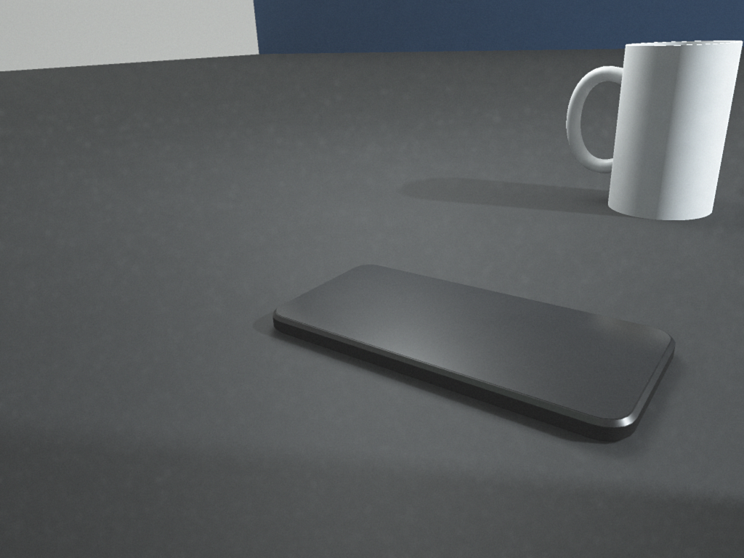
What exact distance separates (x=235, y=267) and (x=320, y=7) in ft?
14.305

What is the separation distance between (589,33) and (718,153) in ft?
9.654

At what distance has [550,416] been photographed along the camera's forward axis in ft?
0.637

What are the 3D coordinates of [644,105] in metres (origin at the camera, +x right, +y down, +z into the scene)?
(0.172, -0.110, 0.377)

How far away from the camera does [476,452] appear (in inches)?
7.31

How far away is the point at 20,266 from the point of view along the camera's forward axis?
1.190ft

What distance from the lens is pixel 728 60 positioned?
1.170 ft

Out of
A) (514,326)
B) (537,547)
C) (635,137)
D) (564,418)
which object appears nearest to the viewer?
(537,547)

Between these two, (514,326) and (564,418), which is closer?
(564,418)

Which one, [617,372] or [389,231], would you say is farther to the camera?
[389,231]

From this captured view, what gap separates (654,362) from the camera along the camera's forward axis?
8.45 inches

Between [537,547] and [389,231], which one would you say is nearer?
[537,547]

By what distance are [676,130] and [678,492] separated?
0.275 meters

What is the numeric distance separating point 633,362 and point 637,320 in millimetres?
54

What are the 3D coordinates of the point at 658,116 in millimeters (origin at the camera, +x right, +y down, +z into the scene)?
(179, -102, 373)

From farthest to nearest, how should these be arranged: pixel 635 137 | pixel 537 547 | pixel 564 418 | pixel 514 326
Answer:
pixel 635 137 > pixel 514 326 > pixel 564 418 > pixel 537 547

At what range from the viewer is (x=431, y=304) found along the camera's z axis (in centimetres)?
26.8

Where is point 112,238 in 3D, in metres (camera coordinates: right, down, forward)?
(-0.177, -0.027, 0.406)

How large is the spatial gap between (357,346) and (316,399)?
0.031m

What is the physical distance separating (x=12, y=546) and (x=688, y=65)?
399mm

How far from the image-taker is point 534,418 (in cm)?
19.8

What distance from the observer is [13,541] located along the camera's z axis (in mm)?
160

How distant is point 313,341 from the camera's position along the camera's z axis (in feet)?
0.830
